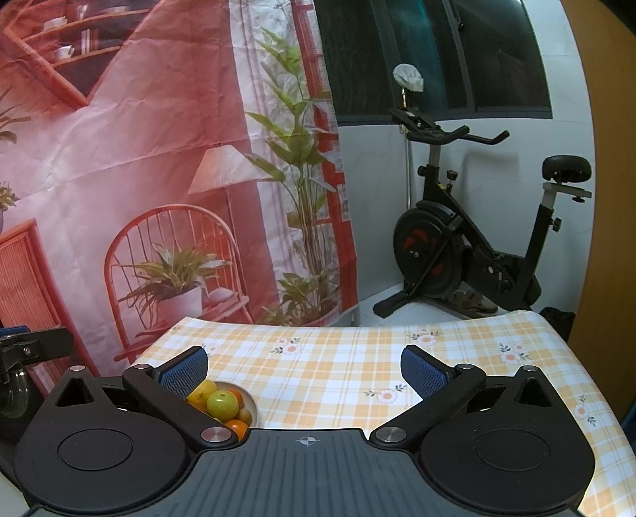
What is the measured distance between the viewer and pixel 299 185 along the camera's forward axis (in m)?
0.992

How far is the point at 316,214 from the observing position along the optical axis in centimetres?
106.5

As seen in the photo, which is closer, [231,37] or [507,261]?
[231,37]

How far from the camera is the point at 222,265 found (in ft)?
2.882

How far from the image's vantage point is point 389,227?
169.7cm

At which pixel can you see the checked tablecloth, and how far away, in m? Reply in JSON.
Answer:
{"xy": [338, 358], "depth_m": 0.543}

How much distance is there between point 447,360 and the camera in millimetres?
468

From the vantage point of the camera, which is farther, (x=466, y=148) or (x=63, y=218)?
(x=466, y=148)

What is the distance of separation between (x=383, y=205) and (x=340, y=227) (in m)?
0.637

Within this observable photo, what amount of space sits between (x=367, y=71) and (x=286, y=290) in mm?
1480

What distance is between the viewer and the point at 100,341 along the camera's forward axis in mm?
667

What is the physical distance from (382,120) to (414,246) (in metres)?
0.785

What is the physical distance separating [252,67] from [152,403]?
1.005 m

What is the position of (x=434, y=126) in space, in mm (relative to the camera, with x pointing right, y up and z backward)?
(624, 726, -1192)

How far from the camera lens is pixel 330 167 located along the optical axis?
3.473 ft

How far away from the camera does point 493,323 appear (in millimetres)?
531

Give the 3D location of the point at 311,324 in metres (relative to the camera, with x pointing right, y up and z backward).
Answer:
(0.025, -0.180, -1.153)
